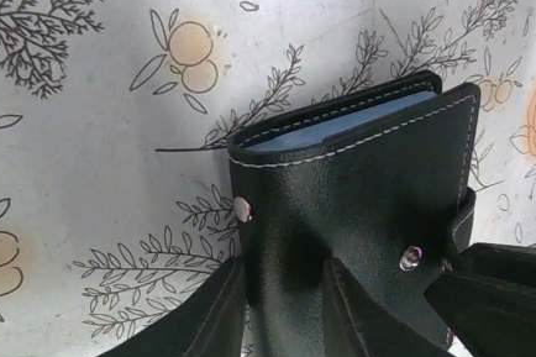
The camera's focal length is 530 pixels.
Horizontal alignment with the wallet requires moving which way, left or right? Right
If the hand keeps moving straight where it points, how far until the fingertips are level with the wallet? 0.4 in
